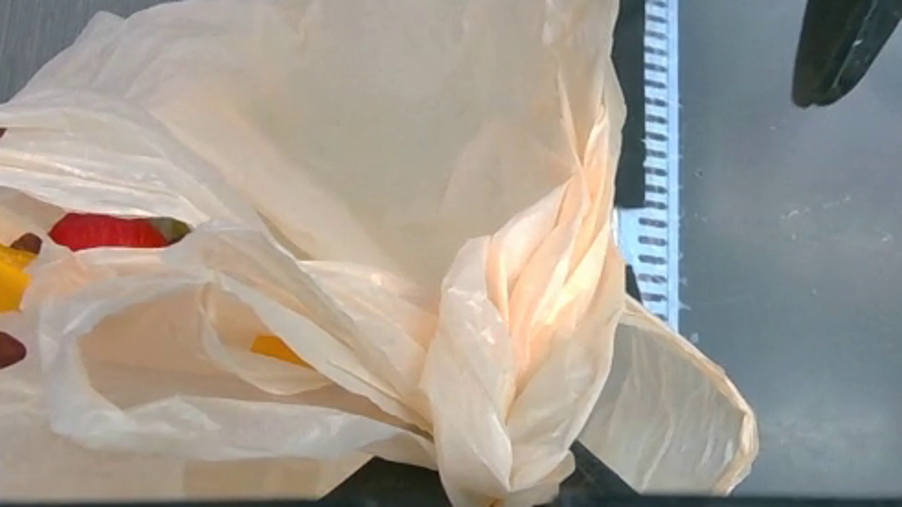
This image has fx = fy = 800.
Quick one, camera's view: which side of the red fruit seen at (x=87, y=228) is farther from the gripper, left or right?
left
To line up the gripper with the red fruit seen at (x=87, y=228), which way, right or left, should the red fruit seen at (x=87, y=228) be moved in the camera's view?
right
